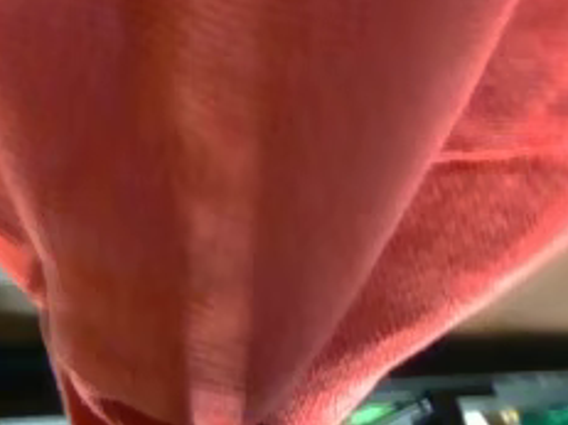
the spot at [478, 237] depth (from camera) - 16.4 centimetres
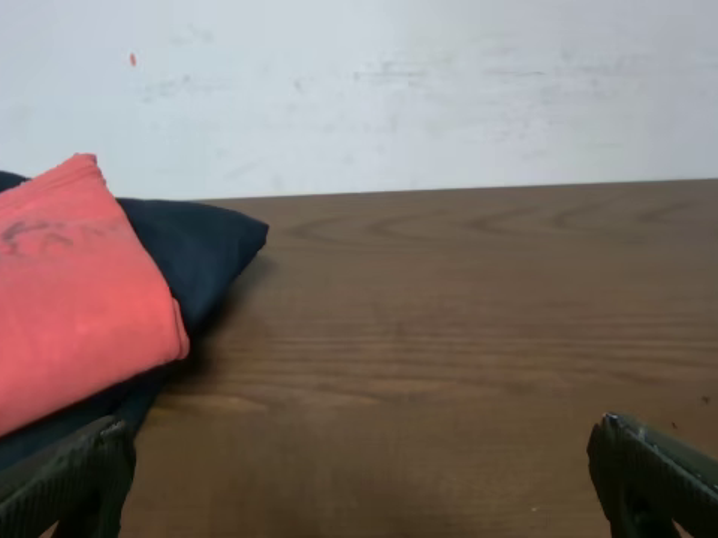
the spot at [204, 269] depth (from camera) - 35.1 centimetres
